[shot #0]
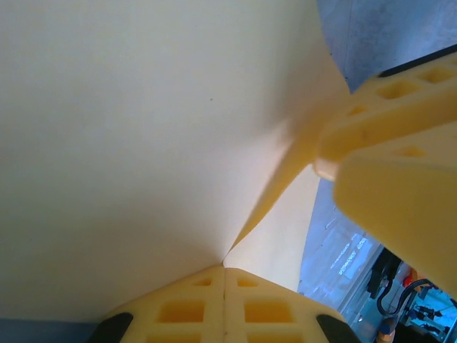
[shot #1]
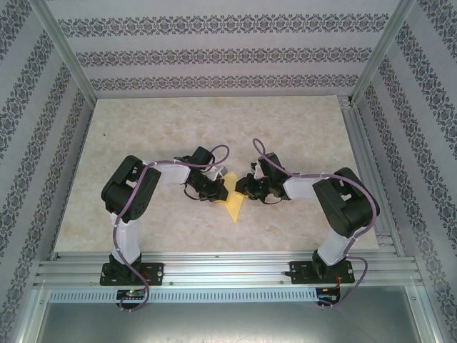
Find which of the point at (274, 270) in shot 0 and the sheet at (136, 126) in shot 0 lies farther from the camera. The point at (274, 270) in shot 0
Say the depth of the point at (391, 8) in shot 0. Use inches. 4.8 in
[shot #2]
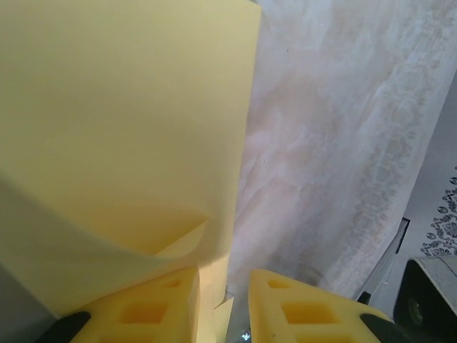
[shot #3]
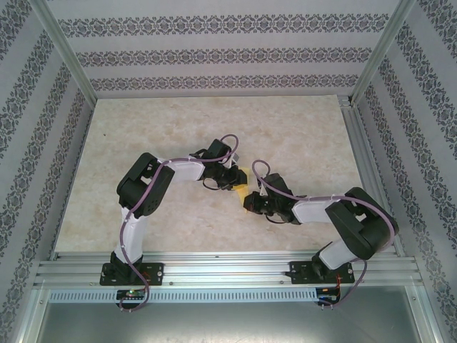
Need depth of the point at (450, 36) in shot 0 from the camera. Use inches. 8.3 in
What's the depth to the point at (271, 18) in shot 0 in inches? 2.8 in
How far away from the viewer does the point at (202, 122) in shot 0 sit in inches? 2.6 in
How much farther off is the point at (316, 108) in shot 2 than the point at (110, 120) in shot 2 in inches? 2.5 in
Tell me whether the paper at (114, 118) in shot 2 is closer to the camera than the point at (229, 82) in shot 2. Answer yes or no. Yes
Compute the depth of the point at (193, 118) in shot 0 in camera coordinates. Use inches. 2.5 in
